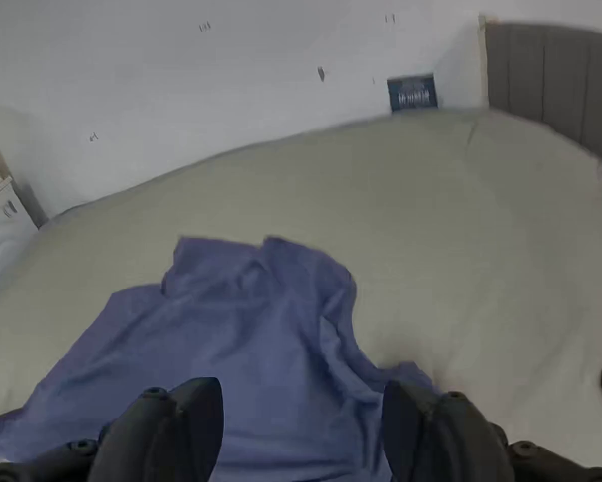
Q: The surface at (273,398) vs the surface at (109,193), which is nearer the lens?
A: the surface at (273,398)
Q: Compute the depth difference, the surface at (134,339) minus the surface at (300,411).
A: 13.8 cm
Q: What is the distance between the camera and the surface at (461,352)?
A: 23.5 cm
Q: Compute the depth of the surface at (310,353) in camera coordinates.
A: 26.9 cm
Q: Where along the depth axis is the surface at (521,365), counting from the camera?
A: 20.2 cm
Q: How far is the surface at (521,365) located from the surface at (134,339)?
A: 46.6 cm
